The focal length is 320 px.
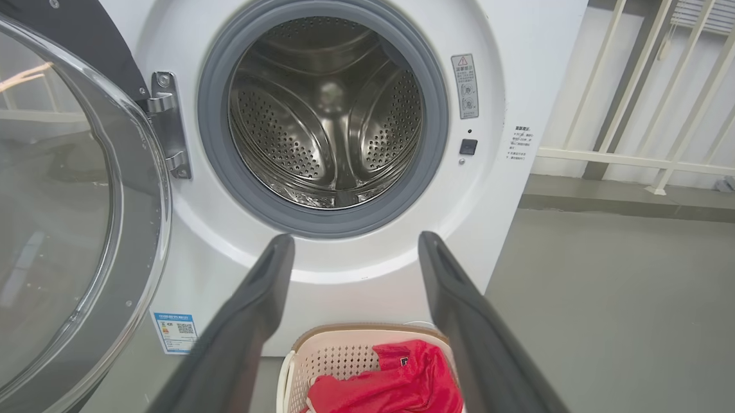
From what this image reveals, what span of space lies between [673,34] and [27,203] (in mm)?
2156

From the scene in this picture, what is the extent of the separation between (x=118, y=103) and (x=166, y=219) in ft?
0.362

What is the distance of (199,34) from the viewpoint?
0.372 meters

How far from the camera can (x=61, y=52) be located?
0.684 feet

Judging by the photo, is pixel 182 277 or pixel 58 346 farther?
pixel 182 277

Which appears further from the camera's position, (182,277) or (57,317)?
(182,277)

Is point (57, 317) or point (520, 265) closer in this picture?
point (57, 317)

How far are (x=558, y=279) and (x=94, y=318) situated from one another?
3.768ft

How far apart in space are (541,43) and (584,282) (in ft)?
2.972

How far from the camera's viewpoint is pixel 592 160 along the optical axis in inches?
60.17

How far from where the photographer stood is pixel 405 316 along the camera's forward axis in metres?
0.585

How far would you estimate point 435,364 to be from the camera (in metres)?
0.526

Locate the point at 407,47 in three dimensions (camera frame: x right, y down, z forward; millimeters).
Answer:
(50, -198, 394)

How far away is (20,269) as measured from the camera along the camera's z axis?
0.761 ft

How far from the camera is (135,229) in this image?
32.1cm

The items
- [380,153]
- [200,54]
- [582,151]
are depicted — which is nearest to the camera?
[200,54]

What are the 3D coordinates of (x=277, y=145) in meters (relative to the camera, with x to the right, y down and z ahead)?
(-0.236, -0.159, 0.823)

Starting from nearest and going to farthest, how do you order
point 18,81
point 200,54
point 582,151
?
1. point 18,81
2. point 200,54
3. point 582,151

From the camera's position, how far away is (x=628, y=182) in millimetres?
1731

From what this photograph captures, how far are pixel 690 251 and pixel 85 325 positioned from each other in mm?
1878

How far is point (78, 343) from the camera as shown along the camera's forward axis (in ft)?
0.890

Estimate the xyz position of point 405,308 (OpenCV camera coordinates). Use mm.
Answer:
(72, 191, 577)
